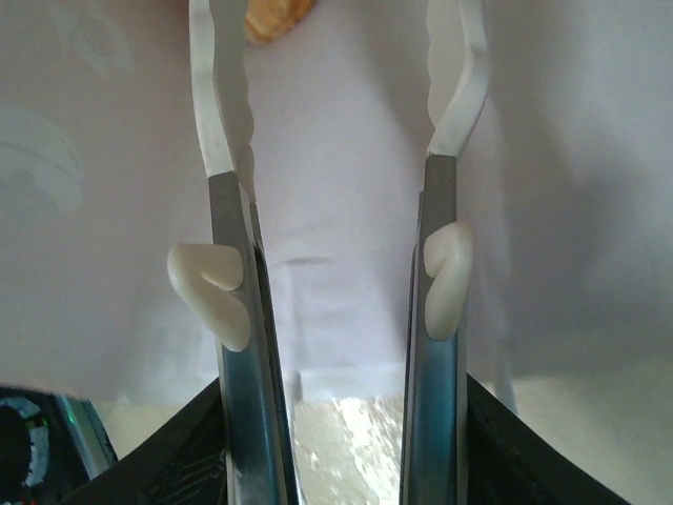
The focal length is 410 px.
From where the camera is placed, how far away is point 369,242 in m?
0.20

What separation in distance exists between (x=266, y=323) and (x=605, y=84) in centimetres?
17.2

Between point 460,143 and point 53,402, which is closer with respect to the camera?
point 460,143

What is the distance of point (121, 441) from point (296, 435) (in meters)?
0.13

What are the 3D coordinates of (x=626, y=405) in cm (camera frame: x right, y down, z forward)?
(10.9, 5.8, 15.3)

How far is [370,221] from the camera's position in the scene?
0.20 metres

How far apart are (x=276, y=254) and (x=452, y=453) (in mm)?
165

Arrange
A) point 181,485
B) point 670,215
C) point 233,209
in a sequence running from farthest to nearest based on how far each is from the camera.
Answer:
point 670,215, point 233,209, point 181,485

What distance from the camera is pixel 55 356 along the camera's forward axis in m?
0.27

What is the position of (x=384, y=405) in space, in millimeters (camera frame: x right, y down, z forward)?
(22, 72, 191)

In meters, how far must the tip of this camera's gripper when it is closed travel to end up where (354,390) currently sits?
0.11

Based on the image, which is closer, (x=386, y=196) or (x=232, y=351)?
(x=232, y=351)

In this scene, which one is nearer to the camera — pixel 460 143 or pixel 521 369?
pixel 460 143

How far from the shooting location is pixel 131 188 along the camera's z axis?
0.27m

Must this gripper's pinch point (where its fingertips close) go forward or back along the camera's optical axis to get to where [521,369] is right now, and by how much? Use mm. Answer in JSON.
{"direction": "forward", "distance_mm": 73}

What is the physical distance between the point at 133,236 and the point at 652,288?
279 millimetres

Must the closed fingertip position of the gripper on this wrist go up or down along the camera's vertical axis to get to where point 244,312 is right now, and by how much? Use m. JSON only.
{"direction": "up", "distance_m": 0.020}

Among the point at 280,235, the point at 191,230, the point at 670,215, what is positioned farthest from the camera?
the point at 191,230

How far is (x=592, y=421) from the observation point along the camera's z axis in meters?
0.16

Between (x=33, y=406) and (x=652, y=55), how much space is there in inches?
15.63

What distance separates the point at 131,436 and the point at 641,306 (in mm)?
279

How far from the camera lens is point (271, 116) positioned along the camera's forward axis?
238 mm

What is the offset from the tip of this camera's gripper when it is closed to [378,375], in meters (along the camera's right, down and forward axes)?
(0.018, 0.026, 0.098)

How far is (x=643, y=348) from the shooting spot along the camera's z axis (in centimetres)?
15.3

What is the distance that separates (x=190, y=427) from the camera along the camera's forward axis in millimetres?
68

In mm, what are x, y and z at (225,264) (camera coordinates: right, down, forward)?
(-22, 3, 82)

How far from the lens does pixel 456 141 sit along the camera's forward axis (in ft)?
0.31
